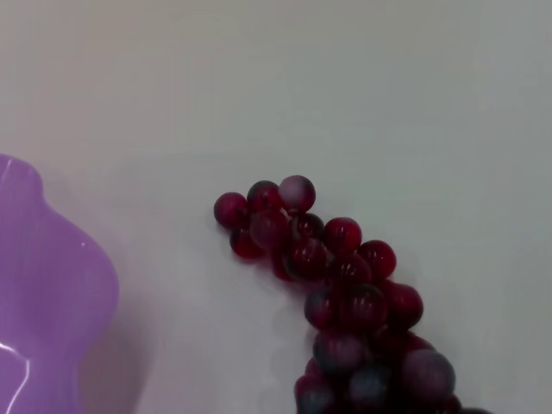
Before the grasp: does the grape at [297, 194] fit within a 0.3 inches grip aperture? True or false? false
